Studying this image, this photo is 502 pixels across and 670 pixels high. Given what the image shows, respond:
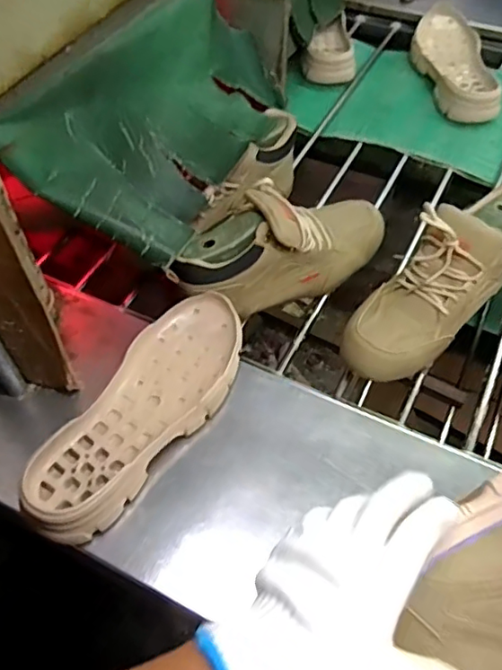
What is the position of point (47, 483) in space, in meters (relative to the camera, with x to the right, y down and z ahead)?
(-0.179, 0.130, 0.503)

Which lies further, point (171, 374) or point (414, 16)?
point (414, 16)

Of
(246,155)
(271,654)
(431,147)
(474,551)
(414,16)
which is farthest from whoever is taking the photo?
(414,16)

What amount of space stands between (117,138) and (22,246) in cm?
17.2

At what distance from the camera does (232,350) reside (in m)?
0.590

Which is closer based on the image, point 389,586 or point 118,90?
point 389,586

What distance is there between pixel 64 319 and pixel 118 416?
0.512 ft

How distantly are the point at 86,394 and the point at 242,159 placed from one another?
12.66 inches

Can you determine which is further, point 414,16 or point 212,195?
point 414,16

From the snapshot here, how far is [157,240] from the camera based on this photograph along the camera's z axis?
0.595 metres

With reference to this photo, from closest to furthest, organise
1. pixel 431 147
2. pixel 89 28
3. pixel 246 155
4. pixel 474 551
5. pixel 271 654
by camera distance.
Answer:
1. pixel 271 654
2. pixel 474 551
3. pixel 89 28
4. pixel 246 155
5. pixel 431 147

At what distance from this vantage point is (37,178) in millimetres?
548

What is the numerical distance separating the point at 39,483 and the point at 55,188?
0.917 feet

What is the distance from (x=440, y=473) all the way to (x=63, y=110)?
1.651 ft

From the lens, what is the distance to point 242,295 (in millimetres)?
637

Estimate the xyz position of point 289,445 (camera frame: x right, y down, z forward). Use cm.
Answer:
(3.6, 10.3, 54.2)

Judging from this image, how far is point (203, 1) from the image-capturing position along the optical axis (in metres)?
0.697

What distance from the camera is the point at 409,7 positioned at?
1067 millimetres

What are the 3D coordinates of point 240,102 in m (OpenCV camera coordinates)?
(-0.014, -0.295, 0.730)

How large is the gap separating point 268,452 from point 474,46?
80.9 cm

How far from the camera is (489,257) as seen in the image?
0.592 meters

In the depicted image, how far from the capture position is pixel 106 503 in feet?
1.599

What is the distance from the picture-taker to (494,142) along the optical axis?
86.9 centimetres
